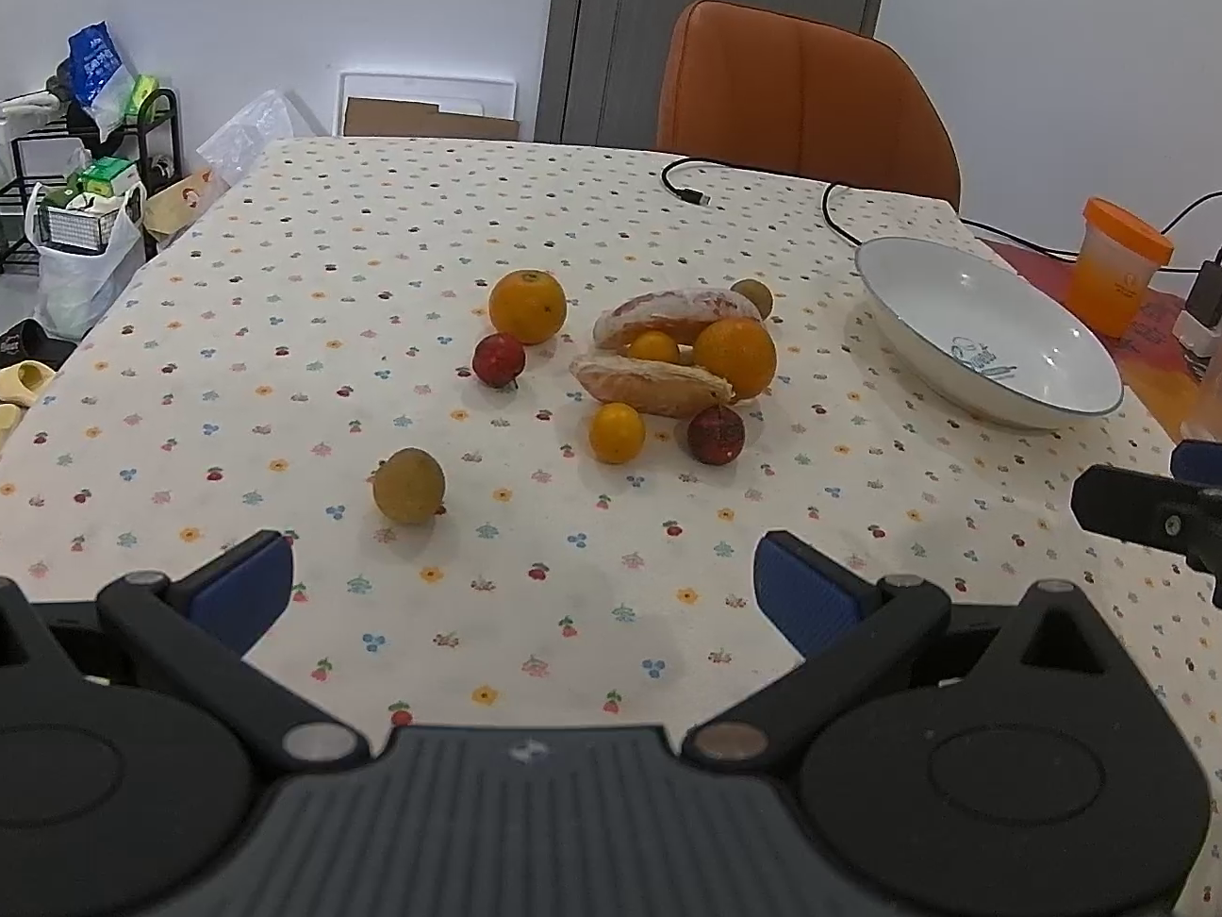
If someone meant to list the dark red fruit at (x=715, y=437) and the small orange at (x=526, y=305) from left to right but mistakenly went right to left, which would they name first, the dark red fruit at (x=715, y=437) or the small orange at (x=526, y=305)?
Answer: the dark red fruit
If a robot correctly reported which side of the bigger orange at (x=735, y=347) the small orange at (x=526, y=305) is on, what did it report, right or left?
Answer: left
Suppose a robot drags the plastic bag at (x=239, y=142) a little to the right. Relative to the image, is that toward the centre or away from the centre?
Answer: toward the centre
